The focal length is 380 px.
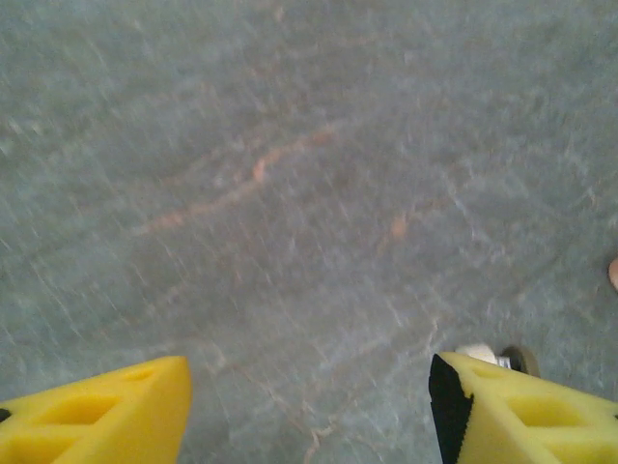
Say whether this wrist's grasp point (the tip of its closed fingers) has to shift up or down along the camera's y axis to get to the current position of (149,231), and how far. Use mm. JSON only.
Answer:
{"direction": "up", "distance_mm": 36}

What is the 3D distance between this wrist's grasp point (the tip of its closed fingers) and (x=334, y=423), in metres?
0.142

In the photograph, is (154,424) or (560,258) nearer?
(154,424)

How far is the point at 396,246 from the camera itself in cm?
27.8

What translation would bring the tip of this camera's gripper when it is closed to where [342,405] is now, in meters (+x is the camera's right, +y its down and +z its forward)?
(0.021, 0.065, 0.126)

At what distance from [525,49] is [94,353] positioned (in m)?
0.518

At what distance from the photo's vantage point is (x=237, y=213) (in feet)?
0.880

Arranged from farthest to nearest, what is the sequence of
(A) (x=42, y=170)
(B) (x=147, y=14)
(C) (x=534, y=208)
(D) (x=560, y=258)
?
1. (B) (x=147, y=14)
2. (C) (x=534, y=208)
3. (D) (x=560, y=258)
4. (A) (x=42, y=170)

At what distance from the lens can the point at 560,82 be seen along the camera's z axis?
16.37 inches

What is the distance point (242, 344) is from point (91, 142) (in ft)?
0.606

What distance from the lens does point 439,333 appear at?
251mm

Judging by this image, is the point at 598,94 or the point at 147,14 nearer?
the point at 147,14

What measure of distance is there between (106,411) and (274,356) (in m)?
0.166

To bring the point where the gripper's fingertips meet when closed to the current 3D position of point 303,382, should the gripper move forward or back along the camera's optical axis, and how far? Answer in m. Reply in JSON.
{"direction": "forward", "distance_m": 0.129}

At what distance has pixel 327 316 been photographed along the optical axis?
24.4 cm

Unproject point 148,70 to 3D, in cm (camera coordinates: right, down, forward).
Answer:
(-13.2, -13.8, 31.9)

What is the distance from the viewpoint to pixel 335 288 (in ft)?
0.832

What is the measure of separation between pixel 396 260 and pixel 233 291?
11.7 cm

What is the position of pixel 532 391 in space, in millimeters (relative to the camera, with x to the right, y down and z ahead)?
(42, 29, 69)

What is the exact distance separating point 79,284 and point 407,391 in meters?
0.208

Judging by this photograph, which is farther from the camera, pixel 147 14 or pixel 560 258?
pixel 147 14

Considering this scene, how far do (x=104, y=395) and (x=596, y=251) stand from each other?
364 mm

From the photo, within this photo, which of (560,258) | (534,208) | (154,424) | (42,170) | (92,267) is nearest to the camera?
(154,424)

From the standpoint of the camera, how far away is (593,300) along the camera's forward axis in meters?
0.284

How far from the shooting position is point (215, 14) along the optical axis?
369mm

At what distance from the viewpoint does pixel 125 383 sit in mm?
76

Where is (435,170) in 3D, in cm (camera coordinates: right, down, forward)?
(11.0, -5.3, 32.0)
